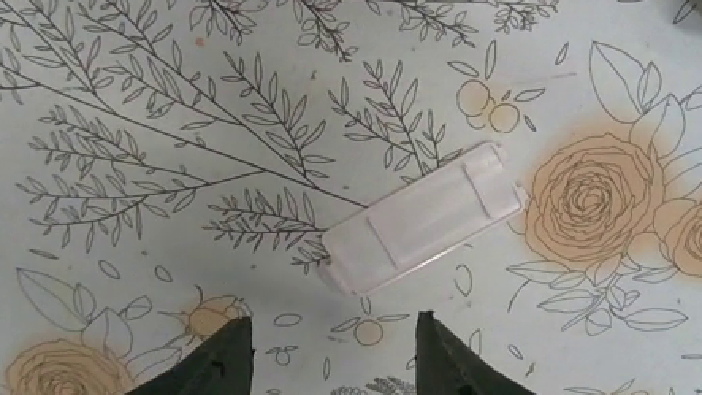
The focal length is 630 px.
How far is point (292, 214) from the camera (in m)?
0.178
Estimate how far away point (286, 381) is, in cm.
20.1
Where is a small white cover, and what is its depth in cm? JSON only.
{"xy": [422, 218], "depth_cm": 17.8}
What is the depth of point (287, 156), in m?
0.170
